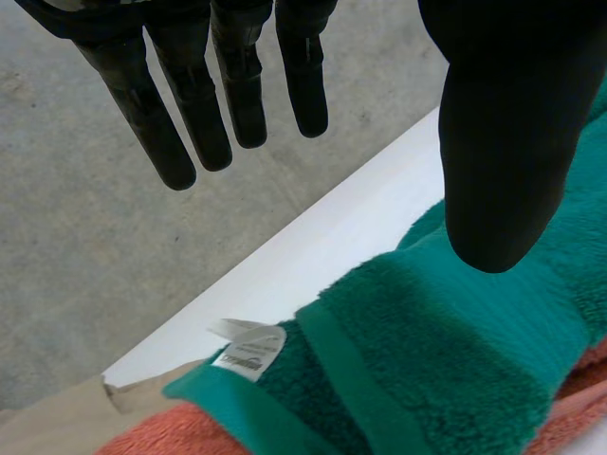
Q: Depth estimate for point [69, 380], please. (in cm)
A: 57.5 cm
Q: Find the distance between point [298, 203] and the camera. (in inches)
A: 27.4 in
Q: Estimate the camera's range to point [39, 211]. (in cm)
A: 54.0 cm
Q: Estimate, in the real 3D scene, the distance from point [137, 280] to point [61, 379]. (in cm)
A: 18.8 cm
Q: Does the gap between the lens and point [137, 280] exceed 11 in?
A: yes
